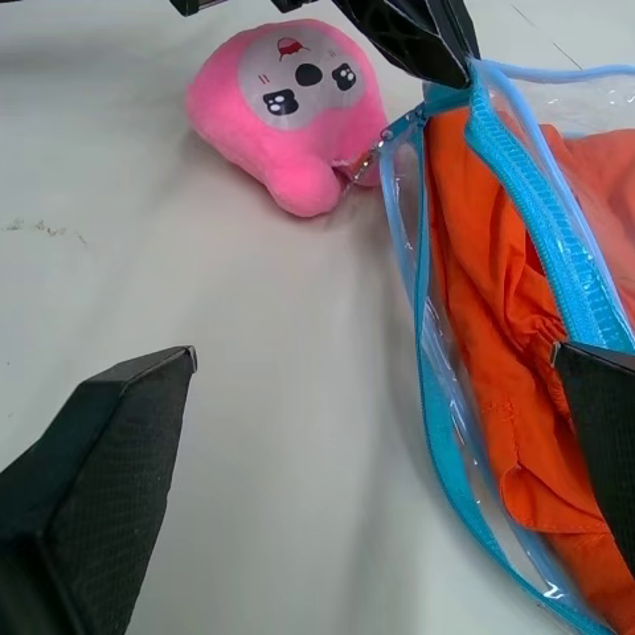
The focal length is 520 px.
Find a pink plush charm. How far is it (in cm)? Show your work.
Position in the image: (285, 99)
Edge pixels: (225, 43), (357, 159)
Apparent span = sqrt((357 - 225)^2 + (159 - 43)^2) = 176 px
Actual span ≈ 7.8 cm
Depth = focal length * actual span / apparent span = 520 * 7.8 / 176 = 23.0 cm
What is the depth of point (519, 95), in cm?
17.6
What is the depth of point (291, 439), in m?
0.196
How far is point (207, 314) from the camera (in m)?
0.220
